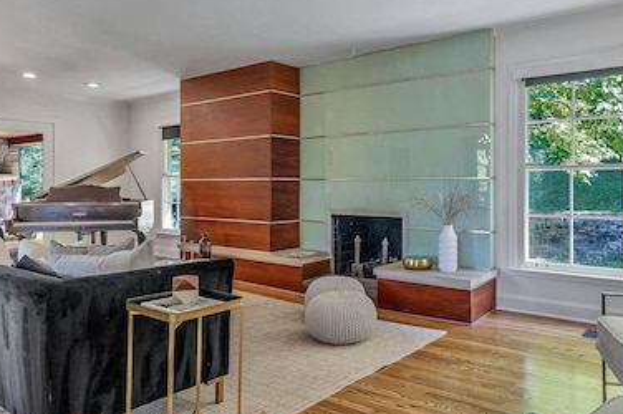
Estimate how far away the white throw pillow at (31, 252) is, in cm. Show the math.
Opposite edges: (16, 250), (49, 250)
True size ≈ 20.9 cm
Size in pixels = 49 − 16 = 33 px
Focal length ≈ 490 px
Depth = focal length × true size ÷ size in pixels = 490 × 20.9 ÷ 33 = 310.3 cm
